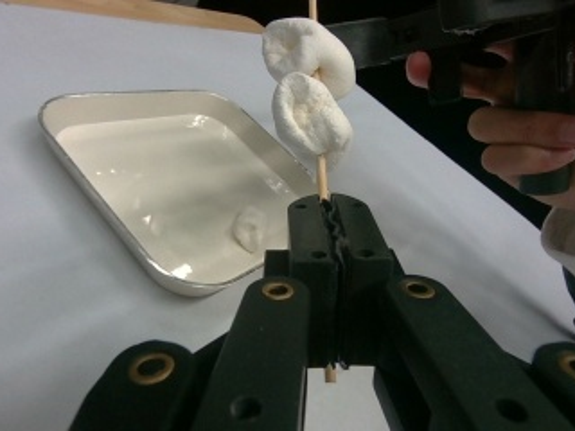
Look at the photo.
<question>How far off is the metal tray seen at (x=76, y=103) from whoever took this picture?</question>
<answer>231 millimetres.</answer>
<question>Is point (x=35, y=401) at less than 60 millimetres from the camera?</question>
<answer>Nope.</answer>
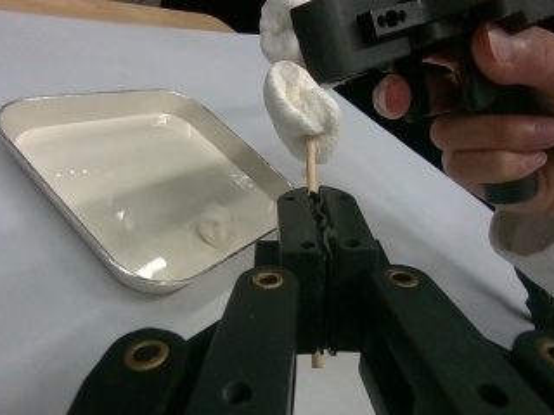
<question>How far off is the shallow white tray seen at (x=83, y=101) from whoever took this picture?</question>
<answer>247 millimetres.</answer>
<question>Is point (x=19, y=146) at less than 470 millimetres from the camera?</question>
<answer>Yep.</answer>
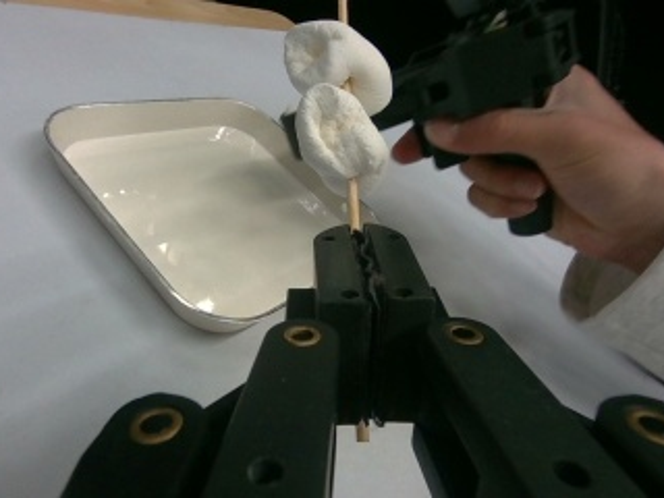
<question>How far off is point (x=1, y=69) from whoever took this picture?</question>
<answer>248 millimetres.</answer>
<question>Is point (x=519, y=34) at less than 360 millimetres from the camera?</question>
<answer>Yep.</answer>
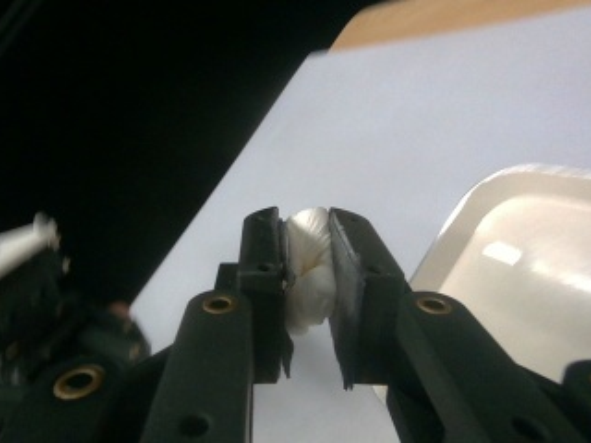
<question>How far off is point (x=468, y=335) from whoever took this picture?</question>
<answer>65 millimetres.</answer>
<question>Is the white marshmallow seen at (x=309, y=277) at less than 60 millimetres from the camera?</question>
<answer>Nope.</answer>
